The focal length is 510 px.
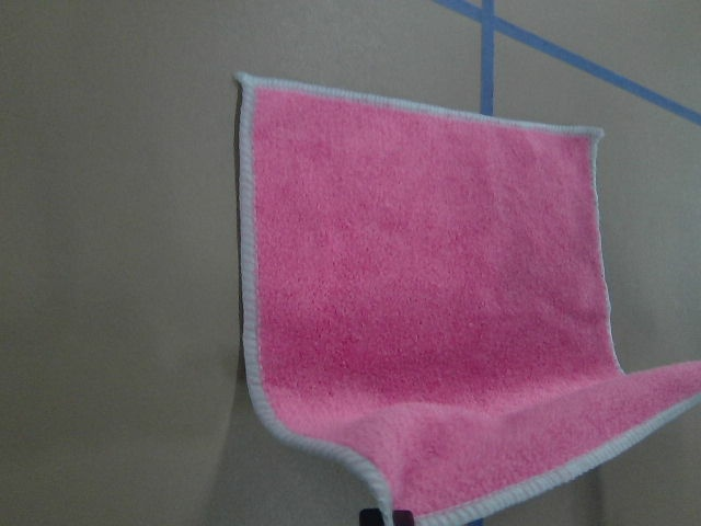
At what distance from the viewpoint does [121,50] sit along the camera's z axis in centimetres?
21.3

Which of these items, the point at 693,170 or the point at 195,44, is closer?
the point at 195,44

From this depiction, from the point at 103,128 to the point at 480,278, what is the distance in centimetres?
20.0

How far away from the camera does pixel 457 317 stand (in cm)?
27.4

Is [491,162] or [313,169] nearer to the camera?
[313,169]

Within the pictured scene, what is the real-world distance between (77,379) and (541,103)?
30.6cm

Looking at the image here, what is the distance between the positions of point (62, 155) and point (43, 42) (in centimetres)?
4.6

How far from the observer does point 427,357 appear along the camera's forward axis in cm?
26.1

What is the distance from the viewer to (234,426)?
0.217 metres

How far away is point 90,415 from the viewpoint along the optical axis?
193 mm

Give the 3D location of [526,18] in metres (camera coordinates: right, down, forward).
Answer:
(0.116, -0.164, 0.336)

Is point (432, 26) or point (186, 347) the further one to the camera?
point (432, 26)

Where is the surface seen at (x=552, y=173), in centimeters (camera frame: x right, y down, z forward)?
(12.9, -5.9, 32.5)

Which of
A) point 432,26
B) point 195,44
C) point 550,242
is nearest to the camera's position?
point 195,44

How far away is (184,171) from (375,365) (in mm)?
125

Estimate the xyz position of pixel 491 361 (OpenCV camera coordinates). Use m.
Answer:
(0.078, 0.053, 0.282)

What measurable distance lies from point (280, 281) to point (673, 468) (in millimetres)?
319

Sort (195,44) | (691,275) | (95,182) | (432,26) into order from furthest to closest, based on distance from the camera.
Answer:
(691,275), (432,26), (195,44), (95,182)

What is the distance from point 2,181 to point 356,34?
0.588 ft

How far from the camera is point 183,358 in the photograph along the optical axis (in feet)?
0.691

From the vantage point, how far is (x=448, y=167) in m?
0.284

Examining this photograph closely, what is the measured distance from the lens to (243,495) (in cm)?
21.6

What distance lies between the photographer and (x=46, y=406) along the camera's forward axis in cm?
18.7
